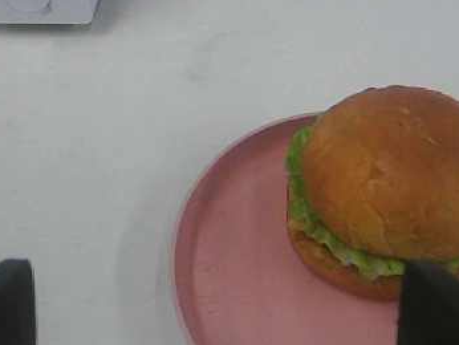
The camera is separated from the pink plate at pixel (246, 304) by 14.8 inches.
The gap from the gripper tips to the burger at pixel (398, 185) is around 8.0 inches.
Laterally, the pink plate at pixel (246, 304) lies away from the gripper tips by 0.8 inches right.
Measured in the wrist cam image, the pink plate at pixel (246, 304)'s vertical distance from the end effector's aim line is 6.0 inches down.
